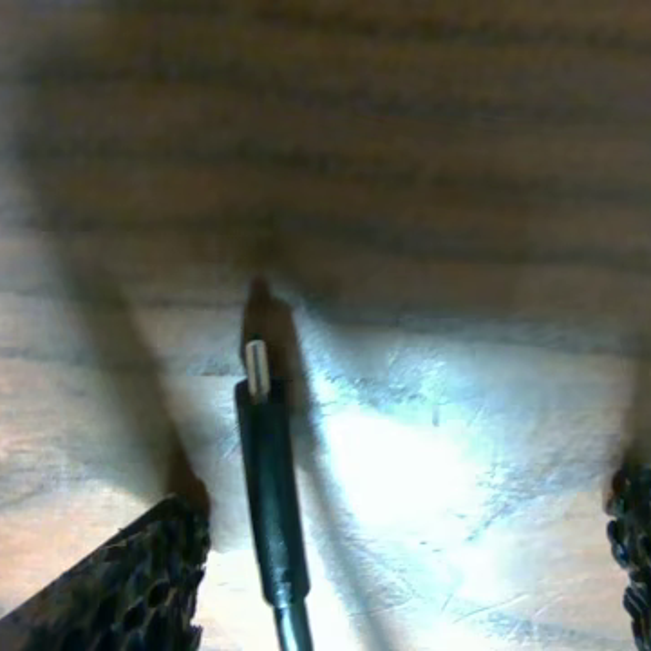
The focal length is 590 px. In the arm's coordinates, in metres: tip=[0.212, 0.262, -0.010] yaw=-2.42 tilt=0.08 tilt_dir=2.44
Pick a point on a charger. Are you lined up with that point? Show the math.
Charger: at (270, 489)
Going straight down, the gripper lands at: (381, 533)
Offset right in the image ≈ -0.014 m
Offset up in the image ≈ 0.020 m
Image right, in the arm's axes = (cos(yaw), sin(yaw)) = (cos(-2.42), sin(-2.42)) = (-0.751, -0.661)
Image up, in the arm's axes = (-sin(yaw), cos(yaw)) = (0.661, -0.751)
Move = offset right × image right + offset up × image up = -0.014 × (-0.751, -0.661) + 0.020 × (0.661, -0.751) = (0.024, -0.006) m
Goal = tip + move = (0.212, 0.262) + (0.024, -0.006) = (0.236, 0.256) m
Length of the move = √(0.024² + (-0.006)²) = 0.025 m
Lined up (within 0.02 m)? 0.025 ≥ 0.02, so no
